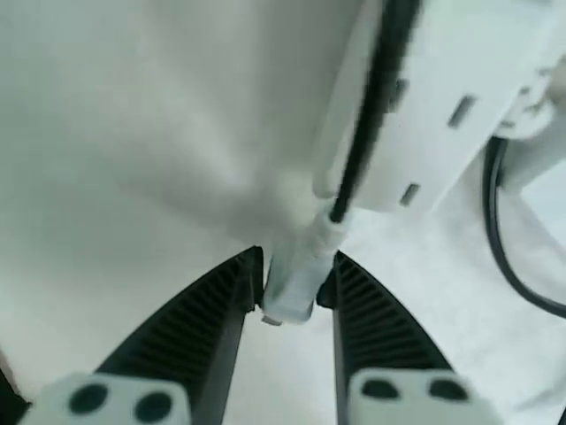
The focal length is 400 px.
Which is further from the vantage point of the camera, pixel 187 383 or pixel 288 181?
pixel 288 181

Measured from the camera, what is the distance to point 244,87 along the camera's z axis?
3.71 inches

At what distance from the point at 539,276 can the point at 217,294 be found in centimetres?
10.4

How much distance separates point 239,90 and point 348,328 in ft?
0.20

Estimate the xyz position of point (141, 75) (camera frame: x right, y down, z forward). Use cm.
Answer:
(-3.5, -3.2, 9.3)

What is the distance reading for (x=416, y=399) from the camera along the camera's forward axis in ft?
0.23

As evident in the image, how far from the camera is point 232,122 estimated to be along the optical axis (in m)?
0.10

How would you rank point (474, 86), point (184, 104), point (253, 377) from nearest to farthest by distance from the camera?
point (474, 86) < point (184, 104) < point (253, 377)

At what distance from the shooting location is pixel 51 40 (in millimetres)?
88

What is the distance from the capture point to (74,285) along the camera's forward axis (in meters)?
0.14

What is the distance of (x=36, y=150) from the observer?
0.10 meters

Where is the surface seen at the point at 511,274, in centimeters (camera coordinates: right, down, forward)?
(6.5, 1.8, 11.8)

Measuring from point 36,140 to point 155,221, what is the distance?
0.04m

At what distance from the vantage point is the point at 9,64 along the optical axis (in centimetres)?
9.1

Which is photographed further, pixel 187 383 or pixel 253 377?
pixel 253 377

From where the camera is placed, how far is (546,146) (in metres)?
0.09

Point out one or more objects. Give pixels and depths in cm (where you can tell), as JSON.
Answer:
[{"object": "plug", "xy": [293, 288], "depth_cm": 11.1}, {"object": "black cord", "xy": [371, 107]}]

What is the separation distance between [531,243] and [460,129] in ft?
0.22
